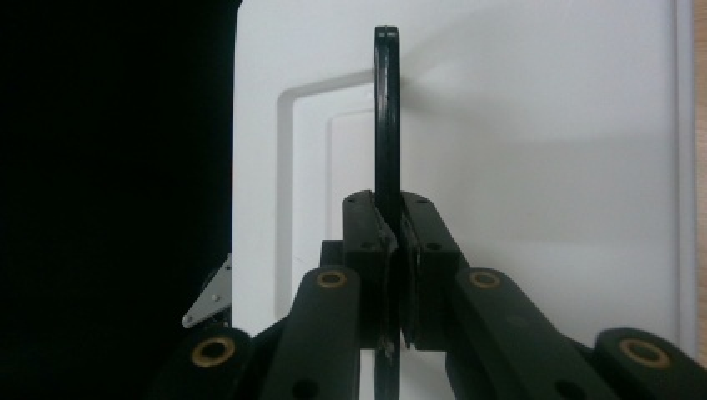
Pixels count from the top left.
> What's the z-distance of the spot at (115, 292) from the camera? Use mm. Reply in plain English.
The spot at (115, 292) sits 817 mm from the camera.
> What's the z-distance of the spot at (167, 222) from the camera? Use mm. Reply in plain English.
The spot at (167, 222) sits 855 mm from the camera.
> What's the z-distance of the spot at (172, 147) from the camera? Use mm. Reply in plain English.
The spot at (172, 147) sits 840 mm from the camera.
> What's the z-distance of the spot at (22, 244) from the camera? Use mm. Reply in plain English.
The spot at (22, 244) sits 697 mm from the camera.
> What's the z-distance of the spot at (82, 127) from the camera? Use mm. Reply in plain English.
The spot at (82, 127) sits 743 mm from the camera.
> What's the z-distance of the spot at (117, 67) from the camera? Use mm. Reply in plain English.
The spot at (117, 67) sits 763 mm from the camera.
